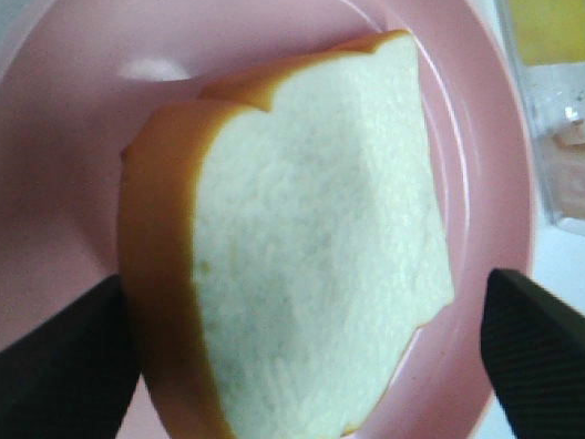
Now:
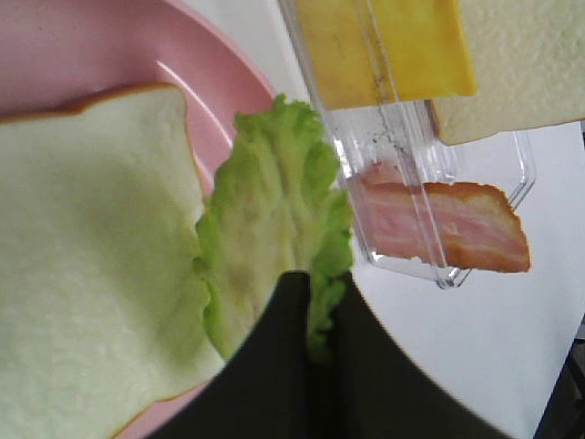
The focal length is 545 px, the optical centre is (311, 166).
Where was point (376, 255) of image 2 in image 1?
[561, 217]
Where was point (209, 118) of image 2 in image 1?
[428, 68]
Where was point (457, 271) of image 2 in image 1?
out of view
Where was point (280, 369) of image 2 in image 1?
on the gripper
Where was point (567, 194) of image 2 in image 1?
out of view
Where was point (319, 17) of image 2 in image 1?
out of view
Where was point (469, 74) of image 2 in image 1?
out of view
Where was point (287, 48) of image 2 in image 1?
[490, 2]
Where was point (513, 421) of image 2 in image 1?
out of view
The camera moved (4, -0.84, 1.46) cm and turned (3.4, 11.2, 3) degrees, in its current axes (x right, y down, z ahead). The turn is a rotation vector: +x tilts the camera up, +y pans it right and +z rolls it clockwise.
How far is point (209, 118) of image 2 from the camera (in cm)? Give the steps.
In image 1: (428, 68)
Lens distortion: small
Corrected for the turn = (428, 68) rotated by (-3.4, -11.2, -3) degrees = (315, 100)
Shift in x = 315 - 209 = 106 px
Pixels from centre = 315 - 311 = 4 px
Depth = (focal length * move right - pixels from centre * move ahead) / shift = (545 * 4 - 4 * 1.46) / 106 = (2180 - 5.84) / 106 = 2174.16 / 106 = 20.5 cm
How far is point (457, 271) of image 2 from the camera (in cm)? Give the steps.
In image 1: out of view, so can't triangulate
Depth ≈ 26.3 cm
